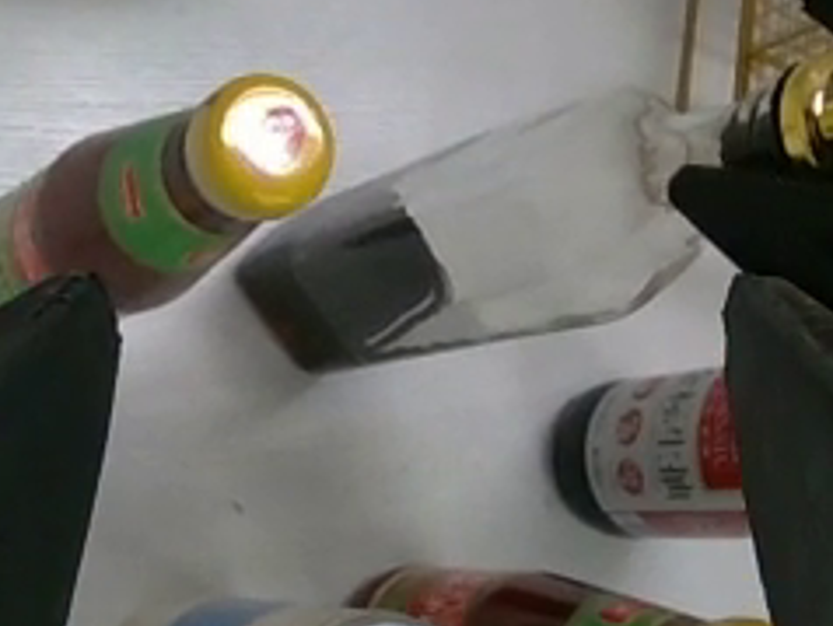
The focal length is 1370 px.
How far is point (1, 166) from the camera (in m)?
0.466
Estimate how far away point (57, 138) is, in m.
0.479
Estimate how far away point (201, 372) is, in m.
0.488
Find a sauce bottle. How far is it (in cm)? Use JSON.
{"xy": [148, 201], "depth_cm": 33.4}
